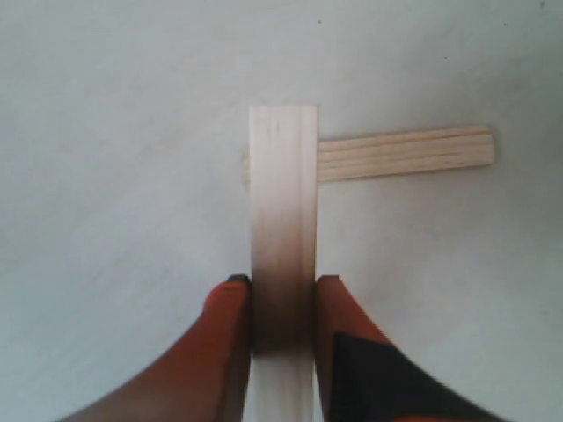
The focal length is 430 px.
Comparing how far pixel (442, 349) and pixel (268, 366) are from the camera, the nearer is pixel (268, 366).
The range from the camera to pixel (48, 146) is 190mm.
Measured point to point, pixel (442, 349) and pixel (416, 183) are 69mm apart.
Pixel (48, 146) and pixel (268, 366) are 160mm apart.
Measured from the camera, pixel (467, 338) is 178mm away.
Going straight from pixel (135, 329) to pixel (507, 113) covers 184mm.
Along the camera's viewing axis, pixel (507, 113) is 194mm out.
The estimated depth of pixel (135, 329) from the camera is 177mm.
